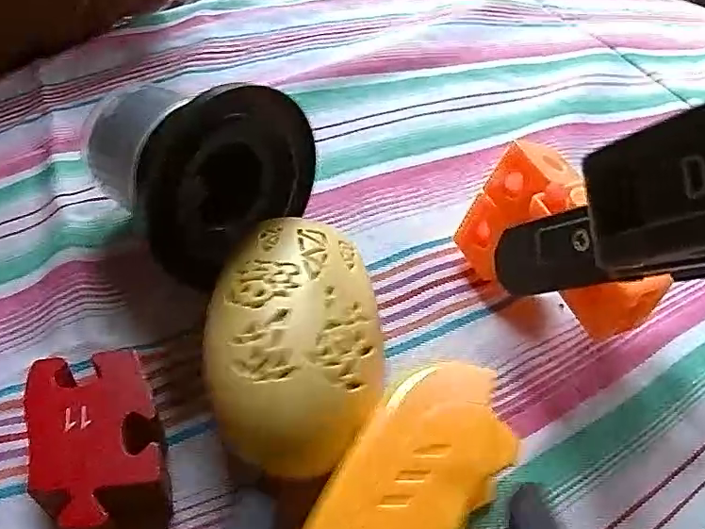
Suppose you stand behind the camera facing the same way. Which shoulder, right or left, is the red puzzle block near (94, 437) closer to? left
Does nudging the red puzzle block near (94, 437) on its left side, as the camera sees it, move it farther or closer, relative to the black-capped cylinder near (208, 173)? closer
